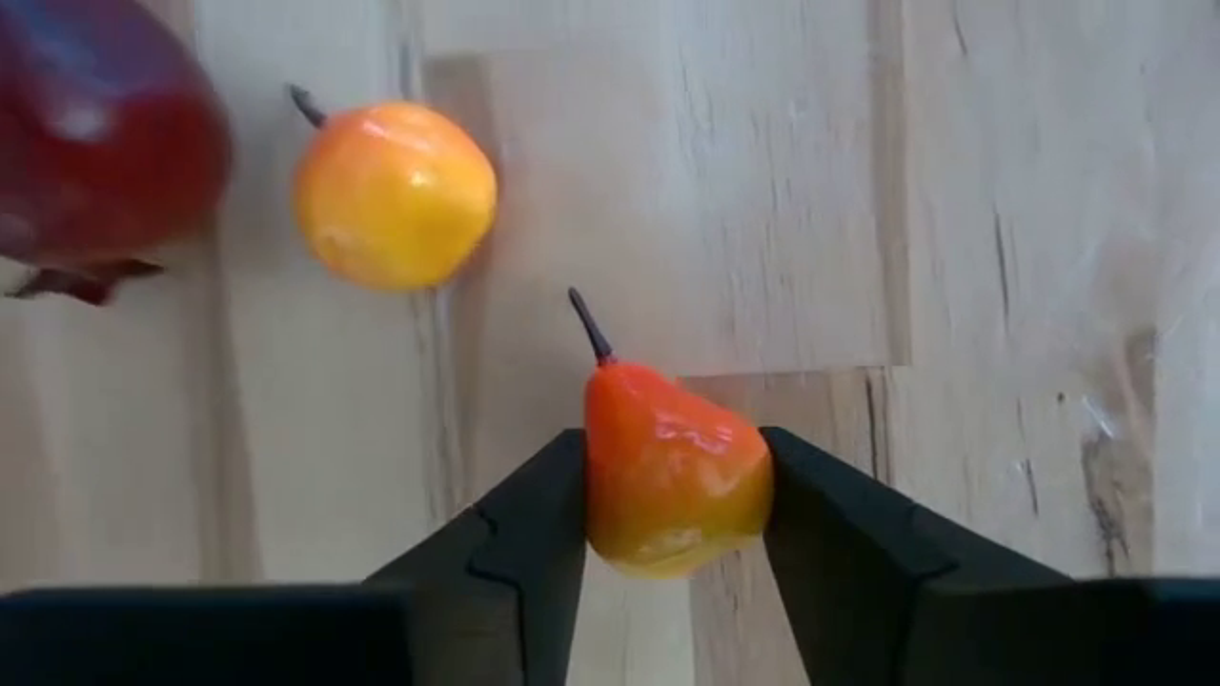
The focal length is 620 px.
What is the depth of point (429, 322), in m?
0.12
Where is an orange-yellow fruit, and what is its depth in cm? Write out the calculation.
Pixel: (393, 191)
Opposite edges: (293, 182), (495, 209)
Size in the image = √((495 − 293)² + (209 − 182)²) = 204 px
Physical size ≈ 3.1 cm
Depth = focal length × physical size ÷ size in the image = 620 × 3.1 ÷ 204 = 9.4 cm
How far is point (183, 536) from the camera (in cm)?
12.7
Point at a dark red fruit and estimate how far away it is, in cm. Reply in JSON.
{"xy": [96, 124], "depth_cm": 8.5}
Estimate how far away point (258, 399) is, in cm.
12.3
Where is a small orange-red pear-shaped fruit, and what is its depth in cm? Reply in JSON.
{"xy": [671, 467], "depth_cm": 8.9}
